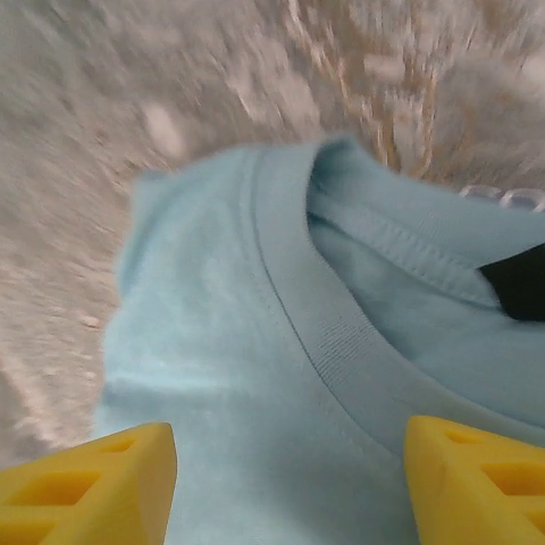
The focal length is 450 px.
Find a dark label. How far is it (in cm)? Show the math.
Location: (531, 285)
Edges: (513, 256), (543, 322)
Size in pixels = √((543 - 513)² + (322 - 256)²) = 72 px
True size ≈ 1.8 cm
Depth = focal length × true size / size in pixels = 450 × 1.8 / 72 = 11.2 cm
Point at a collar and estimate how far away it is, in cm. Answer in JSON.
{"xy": [328, 329], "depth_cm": 11.8}
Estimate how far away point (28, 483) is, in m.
0.069
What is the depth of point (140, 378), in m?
0.143
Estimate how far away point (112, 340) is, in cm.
15.1
